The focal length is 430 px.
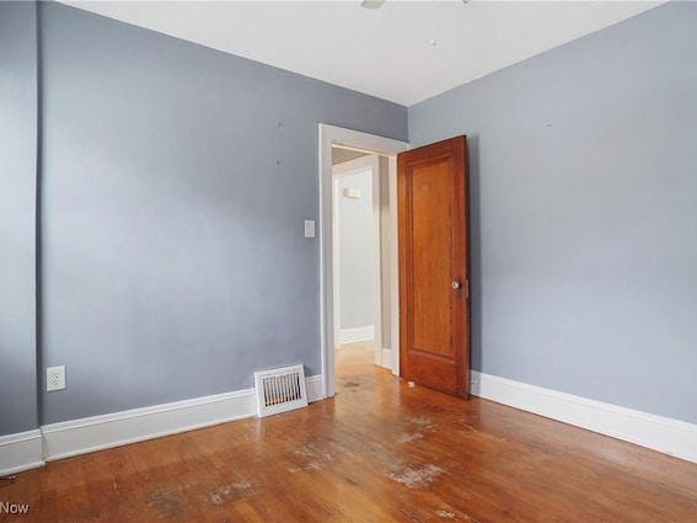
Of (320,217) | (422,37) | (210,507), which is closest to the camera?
(210,507)

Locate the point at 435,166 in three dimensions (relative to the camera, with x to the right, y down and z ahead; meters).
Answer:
(0.73, -0.79, 3.57)

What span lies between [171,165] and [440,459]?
7.81 feet

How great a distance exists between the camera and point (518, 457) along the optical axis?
2371mm

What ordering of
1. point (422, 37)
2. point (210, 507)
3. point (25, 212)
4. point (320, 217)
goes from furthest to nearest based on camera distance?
1. point (320, 217)
2. point (422, 37)
3. point (25, 212)
4. point (210, 507)

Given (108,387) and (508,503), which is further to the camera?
(108,387)

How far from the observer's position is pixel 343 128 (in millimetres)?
3544

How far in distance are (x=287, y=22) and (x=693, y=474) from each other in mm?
3309

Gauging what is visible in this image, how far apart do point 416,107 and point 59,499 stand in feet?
12.3

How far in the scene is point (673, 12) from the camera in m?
2.36

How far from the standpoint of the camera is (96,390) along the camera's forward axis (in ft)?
8.19

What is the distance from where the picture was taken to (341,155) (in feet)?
16.2

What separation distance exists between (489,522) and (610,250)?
1.78 m

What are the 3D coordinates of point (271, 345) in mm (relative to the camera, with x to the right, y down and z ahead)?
(-565, 612, 3158)

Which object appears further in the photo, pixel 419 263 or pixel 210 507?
pixel 419 263

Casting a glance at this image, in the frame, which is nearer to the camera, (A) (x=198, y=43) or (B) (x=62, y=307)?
(B) (x=62, y=307)

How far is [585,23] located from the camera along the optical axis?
263 cm

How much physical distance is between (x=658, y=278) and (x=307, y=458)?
2229 millimetres

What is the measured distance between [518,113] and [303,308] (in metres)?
2.16

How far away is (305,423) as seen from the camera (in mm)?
2887

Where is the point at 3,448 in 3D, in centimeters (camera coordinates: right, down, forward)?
(-174, 94, 219)

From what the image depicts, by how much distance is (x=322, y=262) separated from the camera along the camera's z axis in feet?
11.1

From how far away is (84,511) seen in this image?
189 cm
